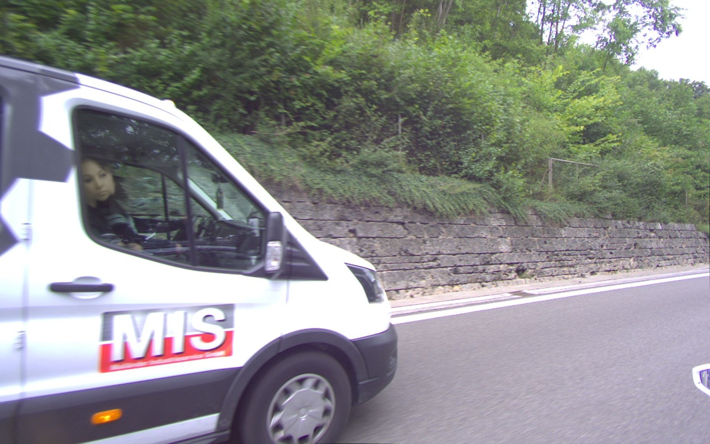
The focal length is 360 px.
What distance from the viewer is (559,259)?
407 inches

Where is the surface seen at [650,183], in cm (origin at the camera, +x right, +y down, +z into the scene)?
(1137, -152, 1414)

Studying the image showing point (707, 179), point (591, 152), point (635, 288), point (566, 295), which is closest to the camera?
point (566, 295)

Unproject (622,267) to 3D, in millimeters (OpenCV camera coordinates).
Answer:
(8760, 1350, 12042)

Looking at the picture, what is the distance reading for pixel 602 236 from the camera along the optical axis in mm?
11885

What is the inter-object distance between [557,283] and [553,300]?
2.37 metres

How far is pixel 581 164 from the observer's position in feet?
40.7

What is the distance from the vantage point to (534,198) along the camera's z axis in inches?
428

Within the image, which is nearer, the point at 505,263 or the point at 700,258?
the point at 505,263

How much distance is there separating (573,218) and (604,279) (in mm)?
2008

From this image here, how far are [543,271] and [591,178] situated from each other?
147 inches

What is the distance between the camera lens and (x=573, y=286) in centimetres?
877

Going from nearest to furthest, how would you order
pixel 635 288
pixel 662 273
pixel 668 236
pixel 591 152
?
pixel 635 288 → pixel 662 273 → pixel 591 152 → pixel 668 236

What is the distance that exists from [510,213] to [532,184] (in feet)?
5.96

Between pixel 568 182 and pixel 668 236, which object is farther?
pixel 668 236

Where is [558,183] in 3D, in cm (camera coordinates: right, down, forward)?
(647, -126, 1170)

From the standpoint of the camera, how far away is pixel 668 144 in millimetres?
18348

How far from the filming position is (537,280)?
370 inches

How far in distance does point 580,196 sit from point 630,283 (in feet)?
11.2

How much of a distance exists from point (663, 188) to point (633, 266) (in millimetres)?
5456

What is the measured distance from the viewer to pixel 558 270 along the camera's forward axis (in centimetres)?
1022

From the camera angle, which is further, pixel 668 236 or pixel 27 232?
pixel 668 236

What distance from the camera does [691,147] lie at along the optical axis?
1960cm
